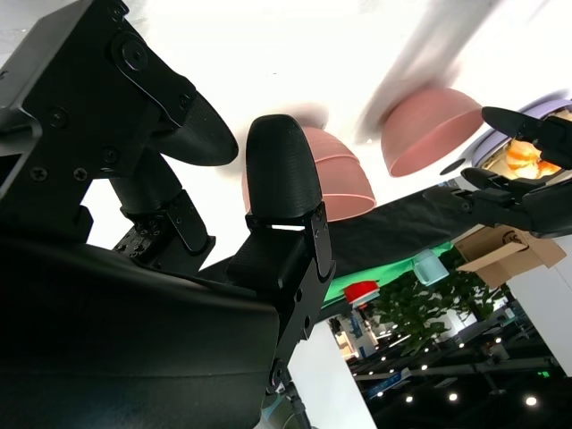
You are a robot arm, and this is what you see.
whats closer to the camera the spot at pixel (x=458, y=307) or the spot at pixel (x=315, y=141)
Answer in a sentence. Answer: The closer one is the spot at pixel (x=315, y=141).
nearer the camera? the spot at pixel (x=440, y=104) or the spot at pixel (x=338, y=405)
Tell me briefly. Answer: The spot at pixel (x=440, y=104), by the look of it.
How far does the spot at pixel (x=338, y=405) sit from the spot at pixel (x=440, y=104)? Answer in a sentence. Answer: The distance is about 198.5 centimetres.
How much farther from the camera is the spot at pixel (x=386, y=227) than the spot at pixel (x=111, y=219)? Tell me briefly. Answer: Roughly 60.0 centimetres.
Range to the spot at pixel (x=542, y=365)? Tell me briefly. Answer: About 379.0 centimetres.
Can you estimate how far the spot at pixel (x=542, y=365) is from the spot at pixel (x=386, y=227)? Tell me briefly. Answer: Looks like 409.2 centimetres.
